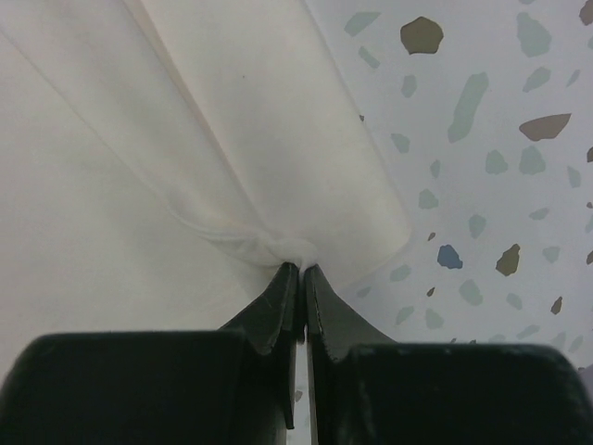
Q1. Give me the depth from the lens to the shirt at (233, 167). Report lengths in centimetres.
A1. 15.9 centimetres.

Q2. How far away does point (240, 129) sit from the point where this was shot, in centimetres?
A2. 15.3 centimetres.

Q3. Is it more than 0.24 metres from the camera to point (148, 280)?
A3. No.

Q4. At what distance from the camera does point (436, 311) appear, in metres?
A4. 0.209 metres.

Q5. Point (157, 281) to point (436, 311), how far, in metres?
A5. 0.152 metres.

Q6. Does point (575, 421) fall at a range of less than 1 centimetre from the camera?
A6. No.

